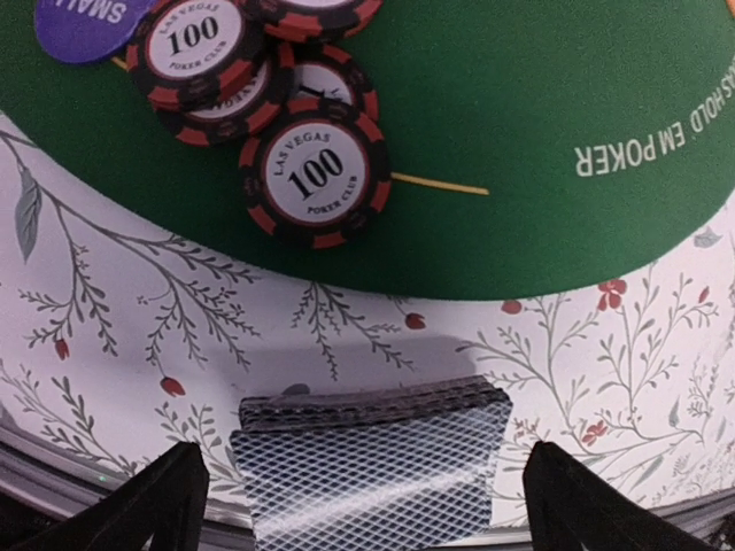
To grasp the striped discs at [316, 172], the jaws have to slide left.
The arm's lateral step to align the jaws with the purple button at [82, 23] is 83 millimetres to the left.
